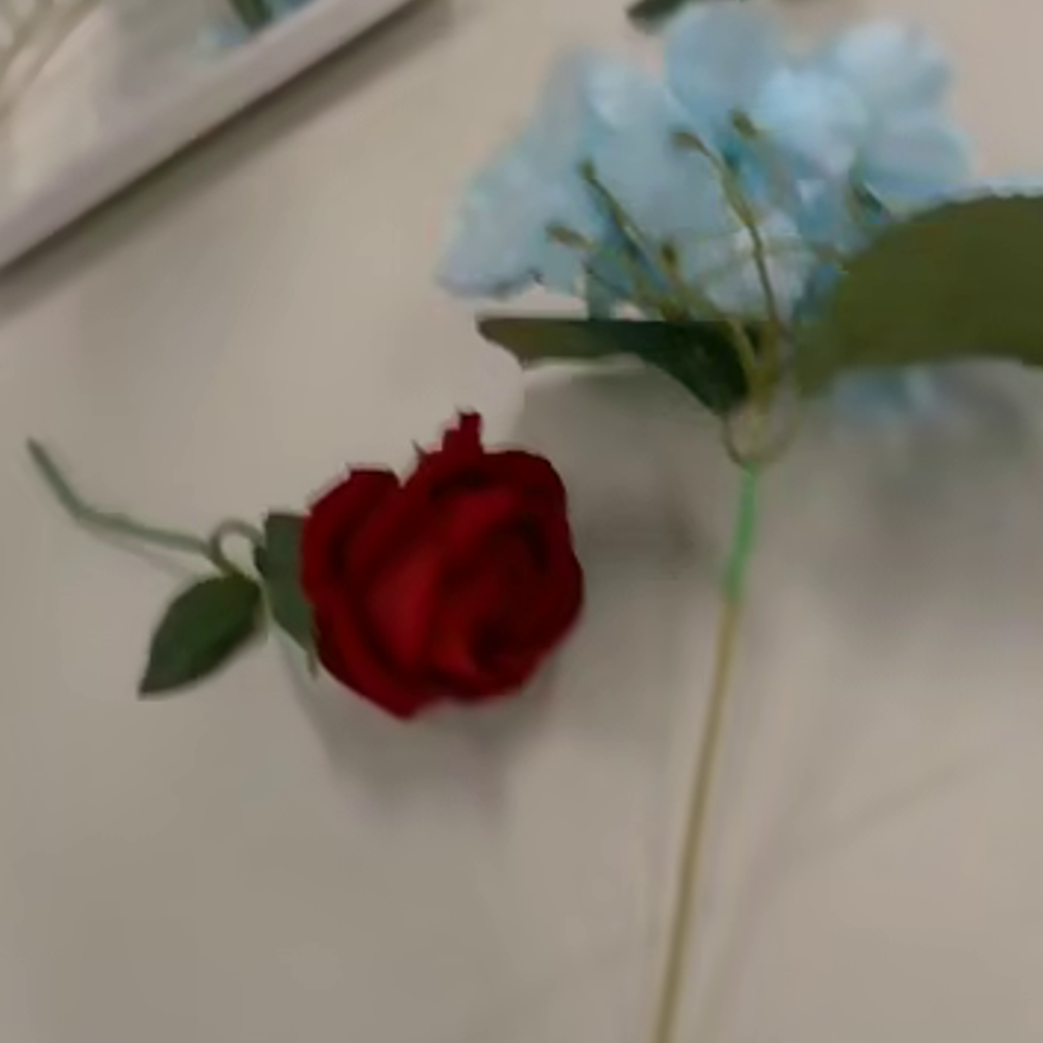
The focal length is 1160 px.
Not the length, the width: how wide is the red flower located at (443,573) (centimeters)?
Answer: about 7.7 centimeters
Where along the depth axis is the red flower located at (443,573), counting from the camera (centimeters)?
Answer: about 31.2 centimeters
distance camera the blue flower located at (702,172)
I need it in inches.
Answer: about 11.8 inches
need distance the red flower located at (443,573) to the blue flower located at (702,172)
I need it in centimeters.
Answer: about 12.5 centimeters
